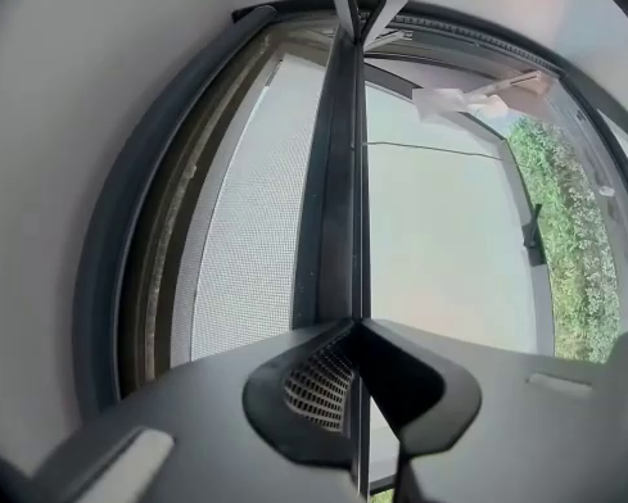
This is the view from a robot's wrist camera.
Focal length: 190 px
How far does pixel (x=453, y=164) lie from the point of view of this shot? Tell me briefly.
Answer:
From the lens, pixel (x=453, y=164) is about 13.8 in away.
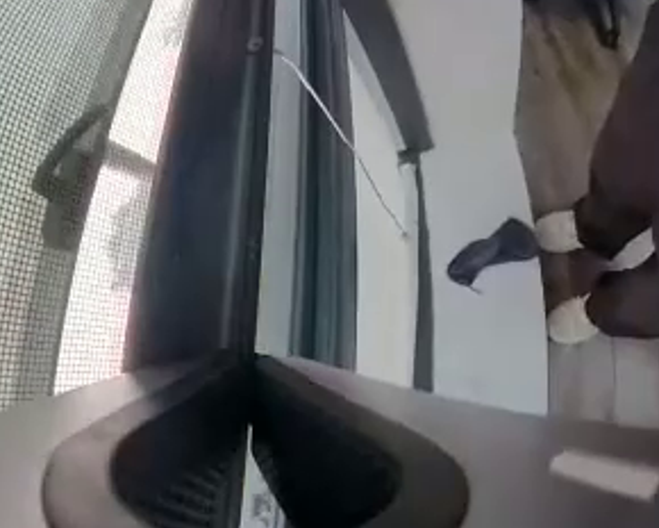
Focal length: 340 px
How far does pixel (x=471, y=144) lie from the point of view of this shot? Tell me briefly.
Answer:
From the lens, pixel (x=471, y=144) is about 39.6 in away.
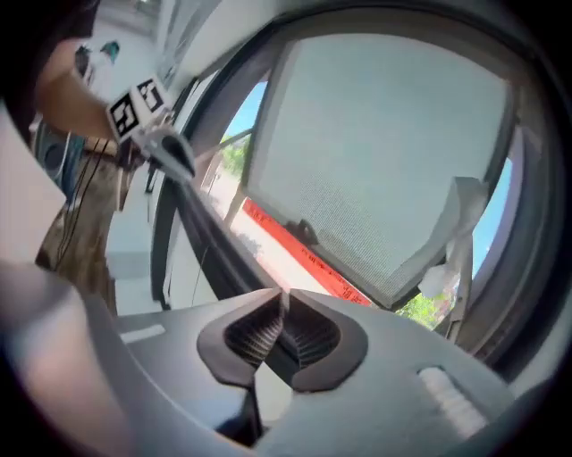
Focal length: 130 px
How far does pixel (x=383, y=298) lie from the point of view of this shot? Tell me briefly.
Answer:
From the lens, pixel (x=383, y=298) is about 12.5 in away.
